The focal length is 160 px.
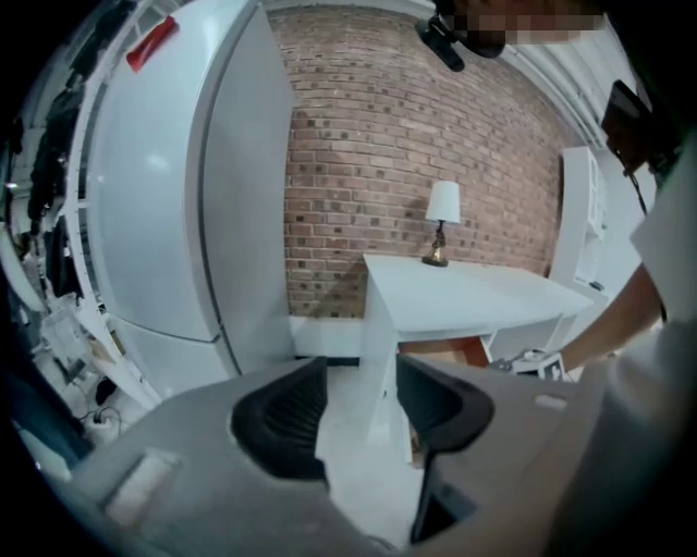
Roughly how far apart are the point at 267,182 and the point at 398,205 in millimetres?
574

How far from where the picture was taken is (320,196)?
0.709 m

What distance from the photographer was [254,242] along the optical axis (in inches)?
16.70

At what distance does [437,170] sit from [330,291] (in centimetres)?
84.0

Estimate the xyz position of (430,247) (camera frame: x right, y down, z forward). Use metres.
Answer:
(0.390, -0.141, 0.840)

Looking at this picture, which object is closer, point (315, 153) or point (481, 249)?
point (315, 153)

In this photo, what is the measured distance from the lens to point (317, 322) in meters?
0.893

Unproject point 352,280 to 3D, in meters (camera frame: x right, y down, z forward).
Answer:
(-0.029, 0.034, 0.851)

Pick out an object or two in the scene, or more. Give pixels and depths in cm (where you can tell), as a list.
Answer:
- small lamp [441,219]: 61.7 cm
- tall white cabinet [184,197]

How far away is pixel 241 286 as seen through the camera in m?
0.362

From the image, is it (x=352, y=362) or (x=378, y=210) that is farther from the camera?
(x=352, y=362)

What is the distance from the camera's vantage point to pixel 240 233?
343 mm

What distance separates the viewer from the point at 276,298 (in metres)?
0.626

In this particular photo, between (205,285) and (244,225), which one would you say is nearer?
(205,285)

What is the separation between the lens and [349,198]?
28.53 inches

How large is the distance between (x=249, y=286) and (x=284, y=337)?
0.436 meters

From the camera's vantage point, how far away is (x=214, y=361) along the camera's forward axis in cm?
25.3

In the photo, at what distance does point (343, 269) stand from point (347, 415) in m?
0.759
